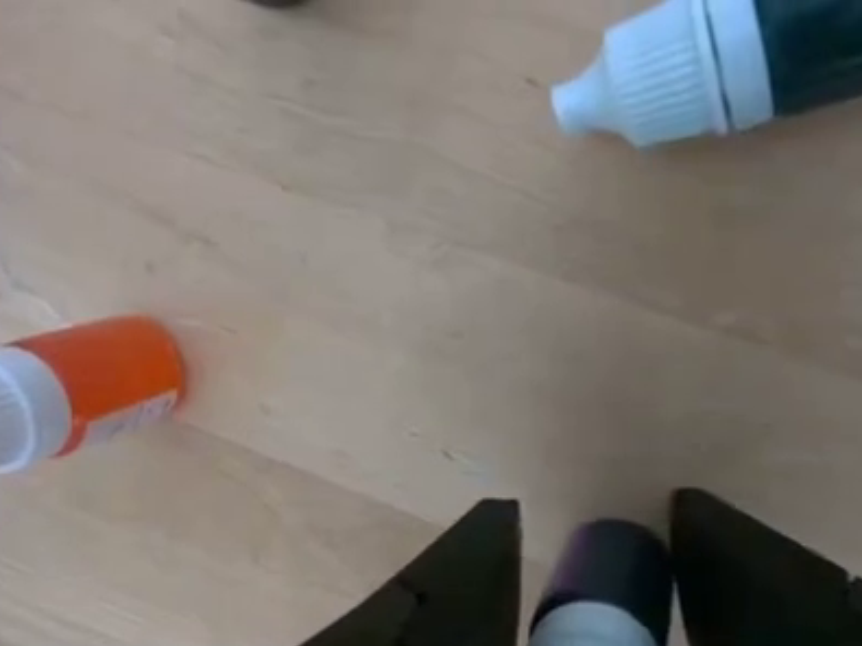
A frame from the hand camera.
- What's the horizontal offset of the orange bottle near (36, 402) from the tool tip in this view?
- left 8.3 centimetres
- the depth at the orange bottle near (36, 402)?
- 10.2 centimetres
